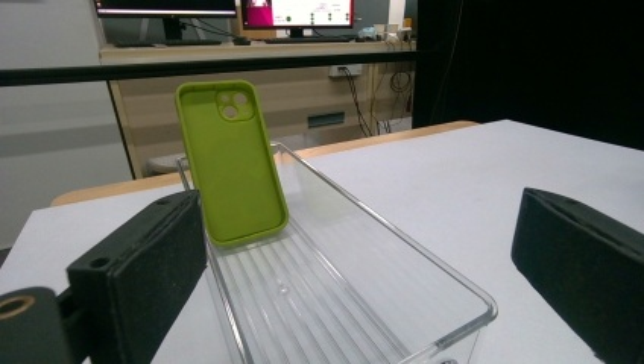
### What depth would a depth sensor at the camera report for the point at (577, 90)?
115.7 centimetres

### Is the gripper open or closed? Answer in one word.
Open

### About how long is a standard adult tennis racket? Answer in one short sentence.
A standard adult tennis racket is about 69 centimetres (27 inches) long.

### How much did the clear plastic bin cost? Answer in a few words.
Can't tell from the photo.

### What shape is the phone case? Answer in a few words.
A rectangle with rounded corners.

